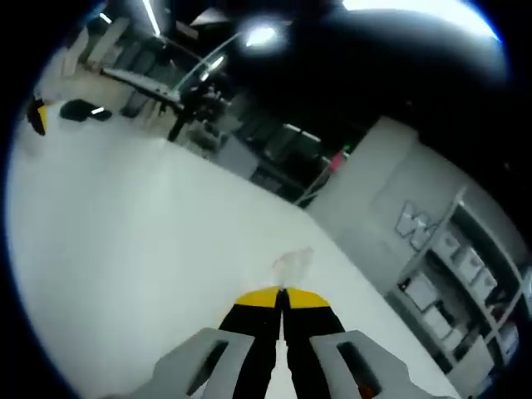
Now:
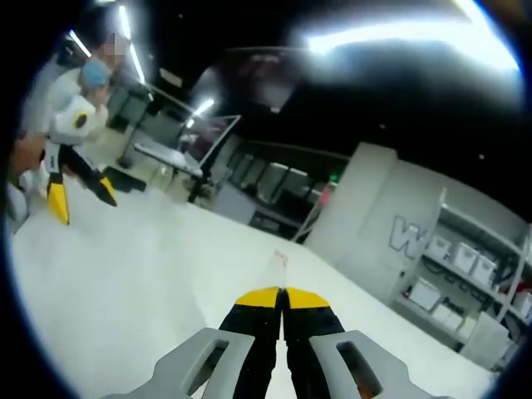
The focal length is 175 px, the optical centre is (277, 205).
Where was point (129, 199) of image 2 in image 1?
[82, 129]
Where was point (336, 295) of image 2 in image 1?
[334, 285]
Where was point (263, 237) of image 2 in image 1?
[254, 191]
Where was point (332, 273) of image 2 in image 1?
[332, 249]
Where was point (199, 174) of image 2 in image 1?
[177, 100]
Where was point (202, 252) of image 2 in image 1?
[140, 194]
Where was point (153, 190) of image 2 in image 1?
[122, 123]
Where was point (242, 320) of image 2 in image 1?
on the gripper
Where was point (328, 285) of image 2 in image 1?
[326, 268]
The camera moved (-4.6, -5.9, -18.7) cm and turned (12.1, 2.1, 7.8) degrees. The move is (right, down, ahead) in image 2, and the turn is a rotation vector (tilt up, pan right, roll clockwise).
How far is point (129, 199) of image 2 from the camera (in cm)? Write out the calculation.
Match in image 1: (82, 129)
Lens distortion: too large to triangulate
Depth by eye ≈ 36.0 cm
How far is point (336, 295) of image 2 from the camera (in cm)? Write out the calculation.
Match in image 1: (334, 285)
Lens distortion: too large to triangulate
Depth by eye ≈ 55.0 cm
